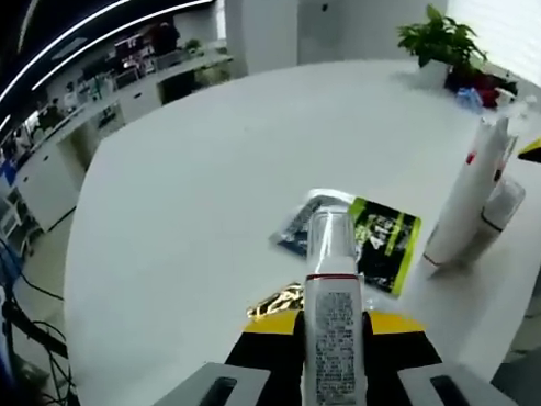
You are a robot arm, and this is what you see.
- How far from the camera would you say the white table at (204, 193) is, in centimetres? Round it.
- Looks like 37 cm.
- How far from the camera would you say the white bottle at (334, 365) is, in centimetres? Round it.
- Looks like 8 cm.
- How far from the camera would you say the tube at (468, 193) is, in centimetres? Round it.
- Looks like 12 cm.
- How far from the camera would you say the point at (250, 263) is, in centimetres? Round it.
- Looks like 26 cm.
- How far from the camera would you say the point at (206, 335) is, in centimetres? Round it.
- Looks like 20 cm.
